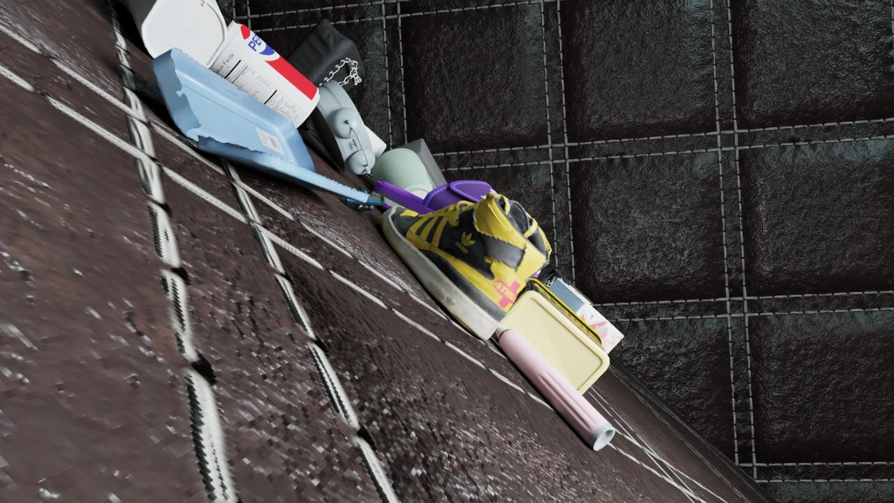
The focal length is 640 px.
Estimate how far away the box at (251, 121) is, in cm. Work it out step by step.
Edges: (152, 61), (375, 205)
Real size parallel to the image plane ≈ 20.8 cm
Apparent size = √((375 - 152)² + (205 - 61)²) = 265 px
Distance = focal length · real size / apparent size = 640 · 20.8 / 265 = 50.2 cm
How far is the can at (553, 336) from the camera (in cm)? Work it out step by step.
Edges: (513, 304), (605, 370)
Real size parallel to the image plane ≈ 13.2 cm
Apparent size = √((605 - 513)² + (370 - 304)²) = 113 px
Distance = focal length · real size / apparent size = 640 · 13.2 / 113 = 74.8 cm
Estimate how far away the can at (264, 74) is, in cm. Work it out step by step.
Edges: (222, 44), (315, 107)
Real size parallel to the image plane ≈ 13.8 cm
Apparent size = √((315 - 222)² + (107 - 44)²) = 112 px
Distance = focal length · real size / apparent size = 640 · 13.8 / 112 = 78.9 cm
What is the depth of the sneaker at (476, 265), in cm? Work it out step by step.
Edges: (384, 211), (498, 326)
Real size parallel to the image plane ≈ 17.1 cm
Apparent size = √((498 - 384)² + (326 - 211)²) = 162 px
Distance = focal length · real size / apparent size = 640 · 17.1 / 162 = 67.6 cm
